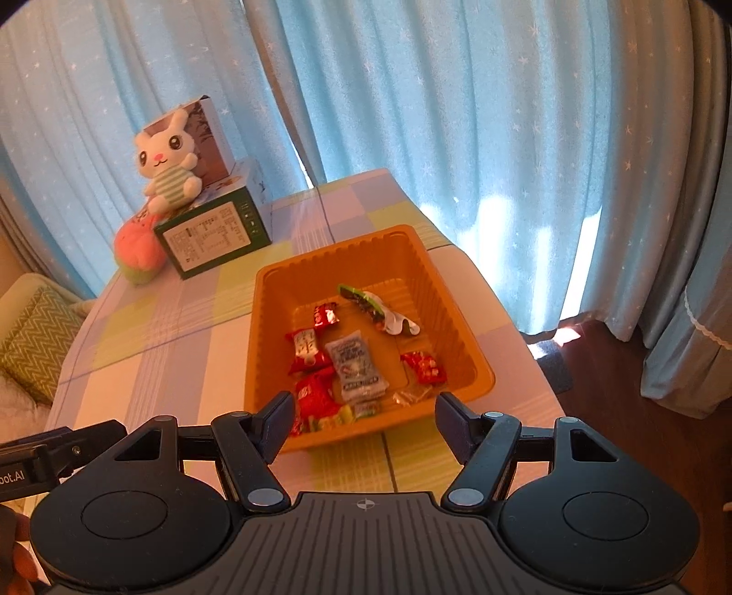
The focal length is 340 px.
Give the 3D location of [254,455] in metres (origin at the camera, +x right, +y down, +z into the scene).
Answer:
(-0.025, 0.032, 0.072)

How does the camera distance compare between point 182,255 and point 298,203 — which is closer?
point 182,255

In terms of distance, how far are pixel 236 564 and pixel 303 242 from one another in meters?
0.601

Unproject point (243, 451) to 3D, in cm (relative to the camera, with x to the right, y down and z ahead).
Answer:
(-2.9, 3.2, 7.4)

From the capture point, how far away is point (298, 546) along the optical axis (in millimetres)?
45

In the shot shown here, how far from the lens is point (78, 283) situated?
47.43 inches

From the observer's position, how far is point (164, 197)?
53.5cm

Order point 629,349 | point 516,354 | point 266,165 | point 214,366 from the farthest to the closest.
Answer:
point 629,349, point 266,165, point 214,366, point 516,354

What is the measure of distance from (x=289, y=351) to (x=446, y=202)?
26.10 inches

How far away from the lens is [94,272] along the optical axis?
1169 mm

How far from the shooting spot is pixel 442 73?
0.620 meters

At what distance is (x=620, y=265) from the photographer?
964 millimetres

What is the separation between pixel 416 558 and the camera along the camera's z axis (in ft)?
0.139

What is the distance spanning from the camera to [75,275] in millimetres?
1175

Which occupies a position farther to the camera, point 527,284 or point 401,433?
point 527,284

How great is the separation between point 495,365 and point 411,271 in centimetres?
15.7

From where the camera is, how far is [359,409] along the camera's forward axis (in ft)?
1.052

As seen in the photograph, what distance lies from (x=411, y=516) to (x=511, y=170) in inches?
37.06

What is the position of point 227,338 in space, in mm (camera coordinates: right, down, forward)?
(-199, 31, 472)

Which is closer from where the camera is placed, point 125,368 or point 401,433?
point 401,433

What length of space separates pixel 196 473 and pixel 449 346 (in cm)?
29.1

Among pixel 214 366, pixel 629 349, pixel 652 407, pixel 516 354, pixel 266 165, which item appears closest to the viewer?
pixel 516 354

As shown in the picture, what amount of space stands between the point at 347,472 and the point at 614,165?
3.332 ft
